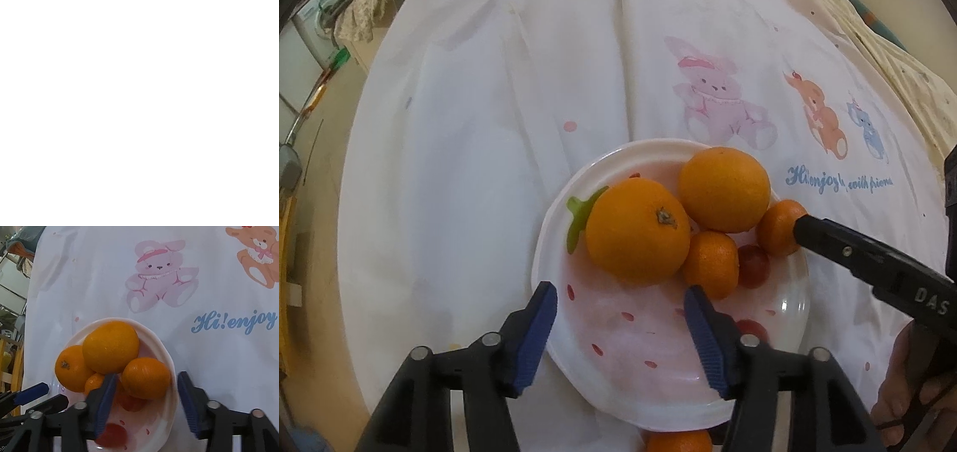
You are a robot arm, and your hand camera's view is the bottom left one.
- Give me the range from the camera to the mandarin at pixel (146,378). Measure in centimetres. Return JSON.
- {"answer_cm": 12.6}
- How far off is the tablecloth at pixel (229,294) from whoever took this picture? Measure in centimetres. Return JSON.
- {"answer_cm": 14.7}
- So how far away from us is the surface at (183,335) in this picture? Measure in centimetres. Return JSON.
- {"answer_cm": 16.2}
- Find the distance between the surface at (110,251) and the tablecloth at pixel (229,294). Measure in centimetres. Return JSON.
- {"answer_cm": 24.6}
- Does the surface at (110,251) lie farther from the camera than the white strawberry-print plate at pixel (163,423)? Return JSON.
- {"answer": true}
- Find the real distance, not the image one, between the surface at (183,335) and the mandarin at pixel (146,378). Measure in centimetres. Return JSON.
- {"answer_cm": 6.6}
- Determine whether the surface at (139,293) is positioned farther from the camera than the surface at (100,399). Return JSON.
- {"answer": true}
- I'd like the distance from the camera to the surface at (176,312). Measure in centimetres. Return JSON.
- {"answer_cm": 17.7}
